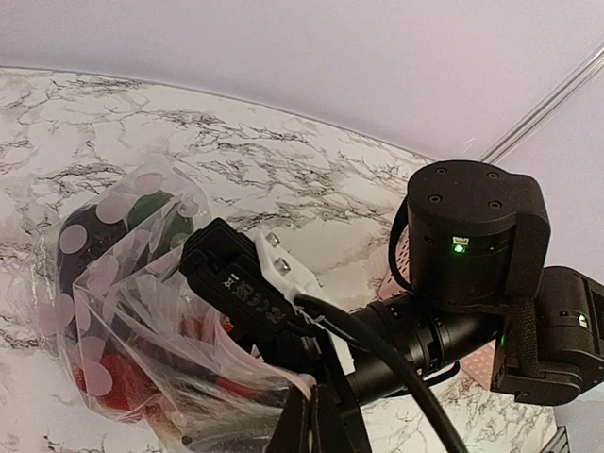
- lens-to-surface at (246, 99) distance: 21 in
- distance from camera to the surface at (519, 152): 28 in
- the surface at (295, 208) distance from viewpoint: 17 in
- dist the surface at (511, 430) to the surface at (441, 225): 21 in
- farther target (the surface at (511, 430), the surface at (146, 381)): The surface at (511, 430)
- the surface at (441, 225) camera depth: 5 in
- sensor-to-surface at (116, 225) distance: 10 in
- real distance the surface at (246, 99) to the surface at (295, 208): 10 in
